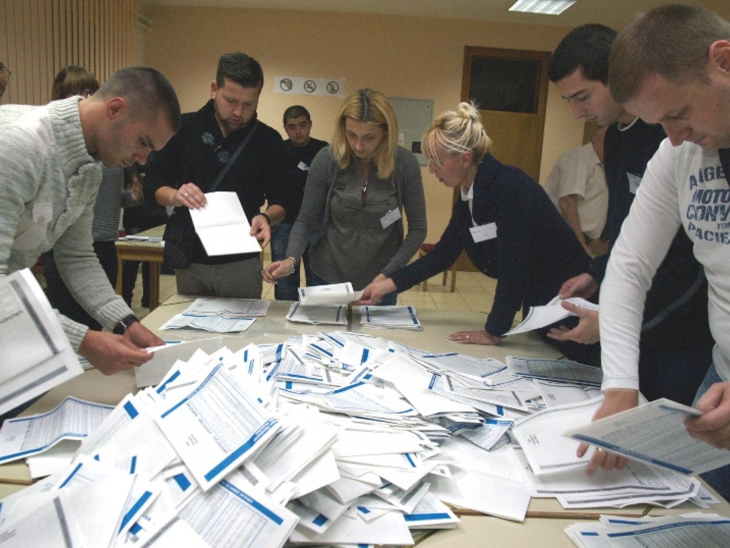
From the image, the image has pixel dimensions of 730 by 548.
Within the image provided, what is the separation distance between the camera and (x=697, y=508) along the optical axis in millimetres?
1108

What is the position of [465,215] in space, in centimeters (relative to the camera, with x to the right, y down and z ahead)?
(38, -22, 216)

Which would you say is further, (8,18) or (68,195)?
(8,18)

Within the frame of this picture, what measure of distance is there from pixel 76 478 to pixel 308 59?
6.39m

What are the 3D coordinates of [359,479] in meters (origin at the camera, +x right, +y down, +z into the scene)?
(-0.01, 0.37, 1.03)

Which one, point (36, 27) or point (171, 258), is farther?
point (36, 27)

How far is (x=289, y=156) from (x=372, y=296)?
2272 millimetres

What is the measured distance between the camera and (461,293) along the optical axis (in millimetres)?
6004

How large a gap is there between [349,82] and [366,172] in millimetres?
4681

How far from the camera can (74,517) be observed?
34.1 inches

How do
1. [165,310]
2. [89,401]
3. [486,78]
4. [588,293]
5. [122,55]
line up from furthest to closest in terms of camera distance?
[486,78] → [122,55] → [165,310] → [588,293] → [89,401]

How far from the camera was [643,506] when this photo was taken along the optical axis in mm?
1114

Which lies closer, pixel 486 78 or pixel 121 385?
pixel 121 385

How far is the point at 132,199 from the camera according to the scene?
3810 mm

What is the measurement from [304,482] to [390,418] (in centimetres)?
33

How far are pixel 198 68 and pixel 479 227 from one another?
18.6ft

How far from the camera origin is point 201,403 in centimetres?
110

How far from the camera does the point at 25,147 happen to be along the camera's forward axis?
1.26 meters

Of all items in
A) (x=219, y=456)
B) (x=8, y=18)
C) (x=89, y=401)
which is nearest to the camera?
(x=219, y=456)

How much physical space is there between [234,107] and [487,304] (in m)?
3.91

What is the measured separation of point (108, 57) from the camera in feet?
18.5

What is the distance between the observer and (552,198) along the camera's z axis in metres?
3.90

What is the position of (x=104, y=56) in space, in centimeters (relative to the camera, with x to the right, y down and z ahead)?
(-256, -214, 553)
